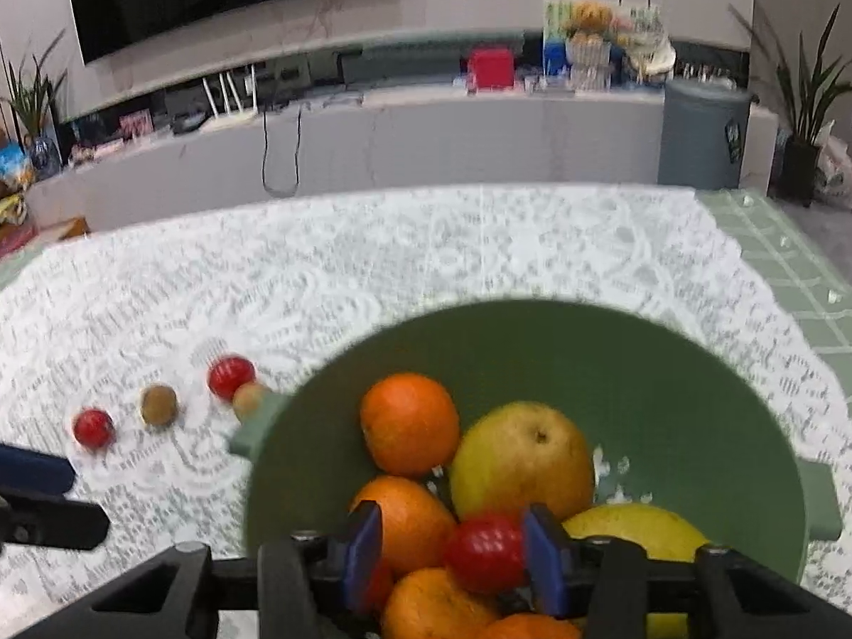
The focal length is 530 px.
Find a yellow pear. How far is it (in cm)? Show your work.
Pixel: (523, 455)
Opposite edges: (453, 460), (592, 462)
Size in pixels = √((592 − 453)² + (462 − 460)²) = 139 px
Actual size ≈ 5.5 cm
Distance from the camera = focal length × actual size / size in pixels = 530 × 5.5 / 139 = 21.0 cm
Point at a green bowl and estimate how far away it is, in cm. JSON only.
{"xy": [645, 394], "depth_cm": 23.4}
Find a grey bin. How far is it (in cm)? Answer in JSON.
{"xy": [704, 116], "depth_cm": 115.5}
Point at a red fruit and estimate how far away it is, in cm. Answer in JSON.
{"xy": [483, 559], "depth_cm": 17.9}
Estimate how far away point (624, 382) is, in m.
0.238
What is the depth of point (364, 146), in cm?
149.4
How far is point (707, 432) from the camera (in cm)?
20.9
